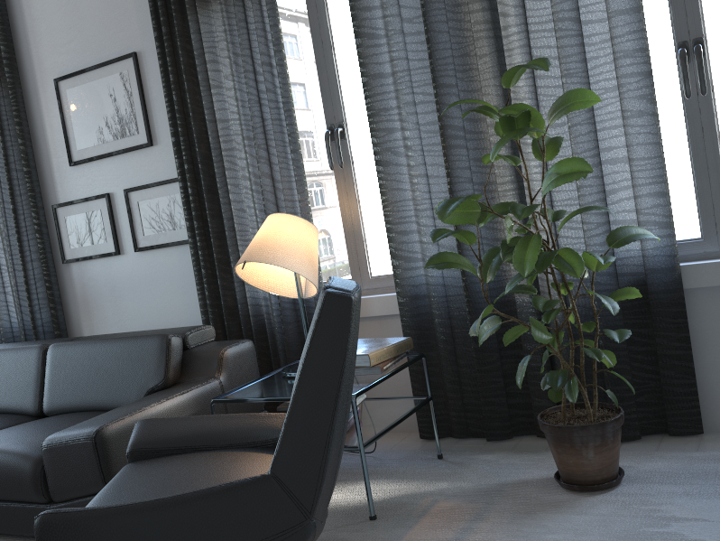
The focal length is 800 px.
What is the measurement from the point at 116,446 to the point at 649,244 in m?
1.94

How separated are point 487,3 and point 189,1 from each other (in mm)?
1399

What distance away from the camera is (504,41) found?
2970 mm

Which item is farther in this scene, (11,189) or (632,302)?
(11,189)

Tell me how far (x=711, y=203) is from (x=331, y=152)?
5.00ft

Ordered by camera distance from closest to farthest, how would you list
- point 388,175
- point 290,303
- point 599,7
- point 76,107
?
point 599,7, point 388,175, point 290,303, point 76,107

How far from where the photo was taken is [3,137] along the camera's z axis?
167 inches

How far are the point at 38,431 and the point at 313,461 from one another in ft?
5.14

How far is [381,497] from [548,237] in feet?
3.44

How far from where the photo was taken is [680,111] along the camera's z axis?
113 inches

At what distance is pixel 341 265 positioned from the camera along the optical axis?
11.8ft

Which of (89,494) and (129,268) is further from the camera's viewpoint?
(129,268)

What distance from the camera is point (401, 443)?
3.34m

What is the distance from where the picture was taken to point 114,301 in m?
4.19

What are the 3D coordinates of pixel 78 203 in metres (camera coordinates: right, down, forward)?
(-1.50, -0.36, 4.19)

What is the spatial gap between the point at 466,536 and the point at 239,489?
0.84 meters

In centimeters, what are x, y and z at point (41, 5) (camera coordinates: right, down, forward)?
(-169, -140, 413)

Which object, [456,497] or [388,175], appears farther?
[388,175]

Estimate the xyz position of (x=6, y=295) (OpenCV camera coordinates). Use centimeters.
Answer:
(-201, 14, 445)

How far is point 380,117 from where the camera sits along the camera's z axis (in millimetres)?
3203

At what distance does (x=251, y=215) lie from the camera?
3.57 metres

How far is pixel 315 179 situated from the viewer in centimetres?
359

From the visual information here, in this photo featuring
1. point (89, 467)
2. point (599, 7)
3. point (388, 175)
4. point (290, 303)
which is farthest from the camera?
point (290, 303)
